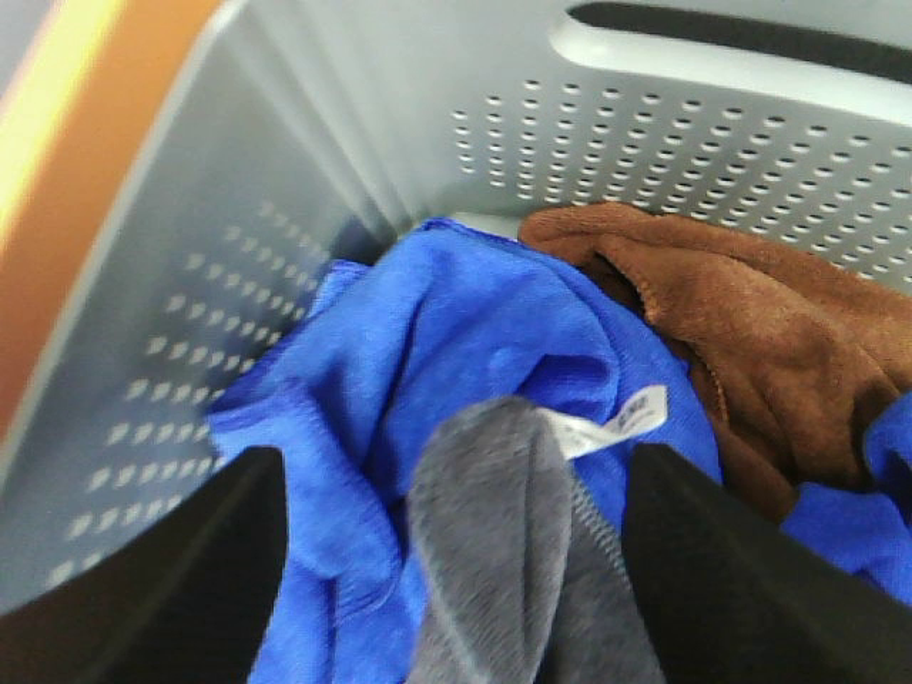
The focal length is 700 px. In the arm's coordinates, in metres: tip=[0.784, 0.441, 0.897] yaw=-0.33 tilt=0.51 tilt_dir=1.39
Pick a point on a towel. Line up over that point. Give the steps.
Towel: pixel (492, 535)
Spot straight below the gripper: (463, 474)
Error right in the picture ≈ 0.006 m
Error up in the picture ≈ -0.013 m
Picture right, in the arm's axes = (cos(yaw), sin(yaw)) = (cos(-0.33), sin(-0.33)) = (0.946, -0.324)
Picture up, in the arm's axes = (-sin(yaw), cos(yaw)) = (0.324, 0.946)
Move = error right × picture right + error up × picture up = 0.006 × (0.946, -0.324) + (-0.013) × (0.324, 0.946) = (0.001, -0.014) m
New position = tip + move = (0.784, 0.441) + (0.001, -0.014) = (0.785, 0.427) m
Length of the move = √(0.001² + (-0.014)²) = 0.014 m
Already lined up (within 0.02 m)? 0.014 < 0.02, so yes
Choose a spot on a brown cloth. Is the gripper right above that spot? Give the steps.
Brown cloth: pixel (741, 314)
Spot straight below the gripper: (463, 474)
Error right in the picture ≈ 0.090 m
Error up in the picture ≈ 0.048 m
Picture right, in the arm's axes = (cos(yaw), sin(yaw)) = (cos(-0.33), sin(-0.33)) = (0.946, -0.324)
Picture up, in the arm's axes = (-sin(yaw), cos(yaw)) = (0.324, 0.946)
Move = error right × picture right + error up × picture up = 0.090 × (0.946, -0.324) + 0.048 × (0.324, 0.946) = (0.101, 0.016) m
New position = tip + move = (0.784, 0.441) + (0.101, 0.016) = (0.885, 0.457) m
Length of the move = √(0.101² + 0.016²) = 0.102 m
Lined up (within 0.02 m)? 0.102 ≥ 0.02, so no
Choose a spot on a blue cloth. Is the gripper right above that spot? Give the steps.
Blue cloth: pixel (456, 328)
Spot straight below the gripper: (463, 474)
Error right in the picture ≈ -0.005 m
Error up in the picture ≈ 0.039 m
Picture right, in the arm's axes = (cos(yaw), sin(yaw)) = (cos(-0.33), sin(-0.33)) = (0.946, -0.324)
Picture up, in the arm's axes = (-sin(yaw), cos(yaw)) = (0.324, 0.946)
Move = error right × picture right + error up × picture up = -0.005 × (0.946, -0.324) + 0.039 × (0.324, 0.946) = (0.008, 0.039) m
New position = tip + move = (0.784, 0.441) + (0.008, 0.039) = (0.792, 0.480) m
Length of the move = √(0.008² + 0.039²) = 0.040 m
Lined up (within 0.02 m)? 0.040 ≥ 0.02, so no
